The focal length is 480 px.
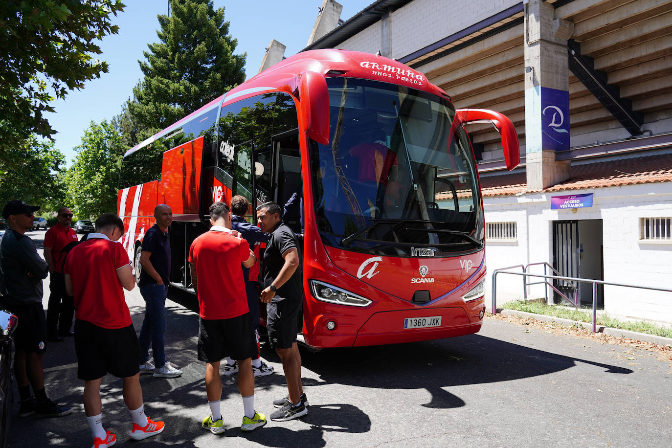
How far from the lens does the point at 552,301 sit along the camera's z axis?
1320 centimetres

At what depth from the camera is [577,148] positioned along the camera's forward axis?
45.7ft

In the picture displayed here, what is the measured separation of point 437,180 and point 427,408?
8.51ft

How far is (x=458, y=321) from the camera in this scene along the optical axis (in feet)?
18.5

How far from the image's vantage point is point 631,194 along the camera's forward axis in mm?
11273

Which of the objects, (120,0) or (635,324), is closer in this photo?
(120,0)

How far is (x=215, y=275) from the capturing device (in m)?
3.82

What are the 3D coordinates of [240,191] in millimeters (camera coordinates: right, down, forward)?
(-1301, -436, 6574)

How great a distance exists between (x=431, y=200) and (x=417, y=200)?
22 centimetres

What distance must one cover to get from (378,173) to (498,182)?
13.3 m

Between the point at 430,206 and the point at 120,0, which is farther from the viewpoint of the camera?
the point at 120,0

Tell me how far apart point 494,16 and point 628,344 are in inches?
441

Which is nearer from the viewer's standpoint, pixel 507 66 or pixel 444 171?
pixel 444 171

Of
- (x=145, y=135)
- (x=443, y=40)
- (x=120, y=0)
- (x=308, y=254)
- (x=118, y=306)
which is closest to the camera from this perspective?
(x=118, y=306)

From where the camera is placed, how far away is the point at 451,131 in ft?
20.2

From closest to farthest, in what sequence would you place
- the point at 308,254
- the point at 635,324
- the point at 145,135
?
the point at 308,254
the point at 635,324
the point at 145,135

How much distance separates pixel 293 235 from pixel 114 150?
3981 cm

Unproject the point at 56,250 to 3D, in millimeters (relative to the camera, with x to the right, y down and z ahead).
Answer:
(-4174, 391, 7227)

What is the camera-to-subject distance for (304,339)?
506 cm

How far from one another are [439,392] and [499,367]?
1298 millimetres

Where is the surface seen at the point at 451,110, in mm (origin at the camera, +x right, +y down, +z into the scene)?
(1508, -1482, 6324)

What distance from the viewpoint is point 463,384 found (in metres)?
5.11

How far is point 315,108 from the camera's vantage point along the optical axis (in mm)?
4461
